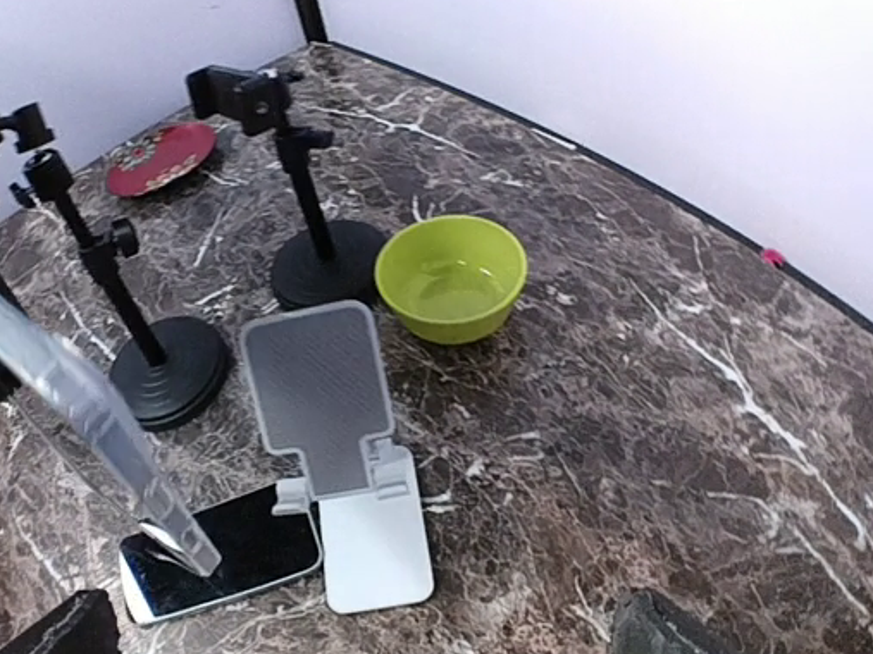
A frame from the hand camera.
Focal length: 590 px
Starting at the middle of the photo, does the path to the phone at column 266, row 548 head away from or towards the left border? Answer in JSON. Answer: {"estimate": "towards"}
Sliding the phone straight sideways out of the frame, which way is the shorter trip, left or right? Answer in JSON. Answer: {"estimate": "left"}
